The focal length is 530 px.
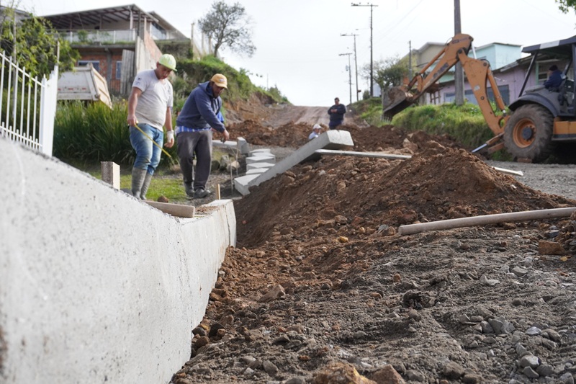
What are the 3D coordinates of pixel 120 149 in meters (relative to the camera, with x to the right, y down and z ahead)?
(-3.43, -0.87, 10.83)

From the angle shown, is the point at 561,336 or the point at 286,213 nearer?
the point at 561,336

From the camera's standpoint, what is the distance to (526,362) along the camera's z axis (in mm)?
1823

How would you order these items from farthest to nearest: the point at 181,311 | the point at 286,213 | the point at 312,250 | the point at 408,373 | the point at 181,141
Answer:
the point at 181,141
the point at 286,213
the point at 312,250
the point at 181,311
the point at 408,373

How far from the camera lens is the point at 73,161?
1112 cm

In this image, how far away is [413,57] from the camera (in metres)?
52.3

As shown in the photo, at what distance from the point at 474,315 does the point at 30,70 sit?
6.50 m

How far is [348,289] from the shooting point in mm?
2891

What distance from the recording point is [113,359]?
130 cm

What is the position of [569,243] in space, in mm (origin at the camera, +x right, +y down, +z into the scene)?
(1621, 298, 3043)

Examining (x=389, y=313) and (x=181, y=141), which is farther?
(x=181, y=141)

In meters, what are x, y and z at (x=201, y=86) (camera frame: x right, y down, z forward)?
(-1.16, -1.41, 7.09)

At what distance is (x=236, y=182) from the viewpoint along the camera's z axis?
860cm

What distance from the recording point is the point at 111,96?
25.2m

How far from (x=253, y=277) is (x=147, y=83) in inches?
126

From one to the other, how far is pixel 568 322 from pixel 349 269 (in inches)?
57.5

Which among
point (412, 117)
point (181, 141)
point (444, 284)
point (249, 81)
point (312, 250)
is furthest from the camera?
point (249, 81)

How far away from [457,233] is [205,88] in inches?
179

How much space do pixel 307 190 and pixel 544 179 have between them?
3487 millimetres

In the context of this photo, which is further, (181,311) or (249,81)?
(249,81)

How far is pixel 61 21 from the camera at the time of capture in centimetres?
4234

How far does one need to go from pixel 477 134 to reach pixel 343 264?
1161 centimetres

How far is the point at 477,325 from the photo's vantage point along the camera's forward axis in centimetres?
213
